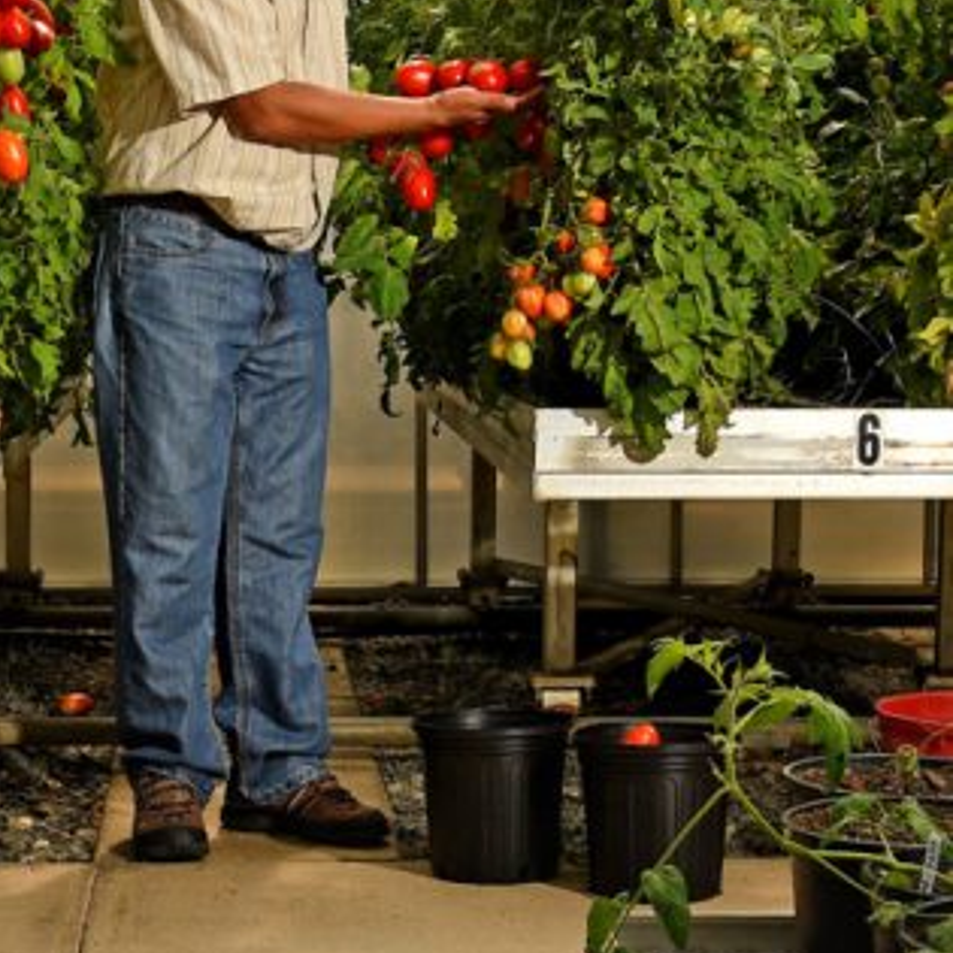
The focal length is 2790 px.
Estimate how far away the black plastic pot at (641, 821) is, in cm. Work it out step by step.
Edges: (618, 716), (618, 894)
Real size ≈ 25.8 cm
Size in pixels = 894 − 716 = 178 px
Distance from the camera = focal length × real size / size in pixels = 2790 × 25.8 / 178 = 404.4 cm
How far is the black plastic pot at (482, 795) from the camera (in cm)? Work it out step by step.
Edges: (493, 705), (493, 886)
Real size ≈ 27.0 cm
Size in pixels = 886 − 705 = 181 px
Distance from the camera = focal length × real size / size in pixels = 2790 × 27.0 / 181 = 416.2 cm
